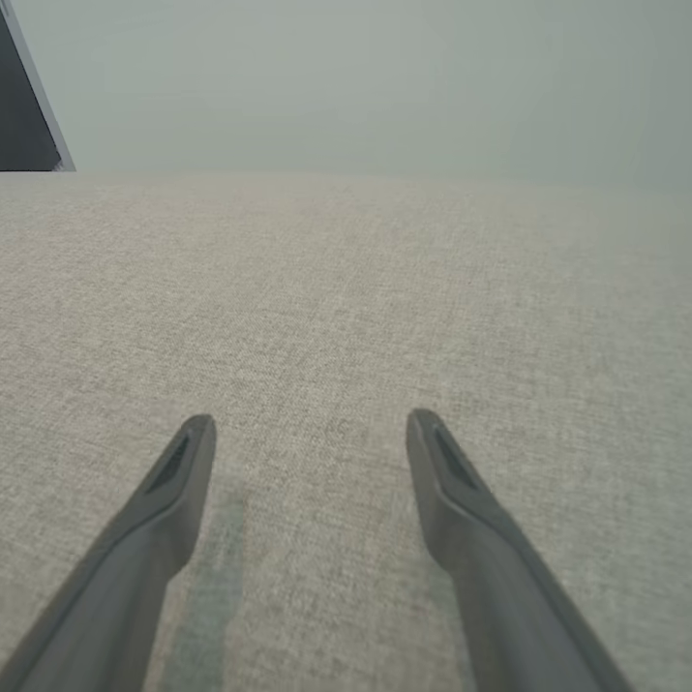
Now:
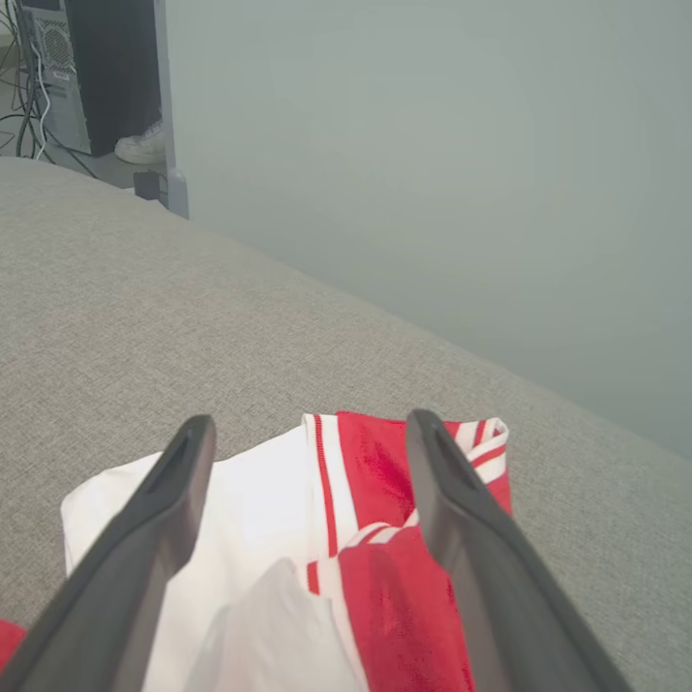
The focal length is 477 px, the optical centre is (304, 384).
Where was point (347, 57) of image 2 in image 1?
out of view
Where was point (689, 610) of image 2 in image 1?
[622, 238]
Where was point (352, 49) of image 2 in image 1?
out of view
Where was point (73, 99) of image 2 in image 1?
out of view
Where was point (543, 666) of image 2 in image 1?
on the gripper
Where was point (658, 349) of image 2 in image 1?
[570, 152]
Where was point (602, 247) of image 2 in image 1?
[481, 74]
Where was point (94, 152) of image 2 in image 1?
hidden
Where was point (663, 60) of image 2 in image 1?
out of view
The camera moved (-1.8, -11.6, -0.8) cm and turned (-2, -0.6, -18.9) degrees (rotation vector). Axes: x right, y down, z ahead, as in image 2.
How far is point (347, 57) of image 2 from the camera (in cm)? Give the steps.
Same point in image 1: out of view, so can't triangulate
Depth by eye: about 52.2 cm
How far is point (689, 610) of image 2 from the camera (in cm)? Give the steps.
Same point in image 1: (622, 238)
Lens distortion: too large to triangulate
Depth by eye: about 19.6 cm
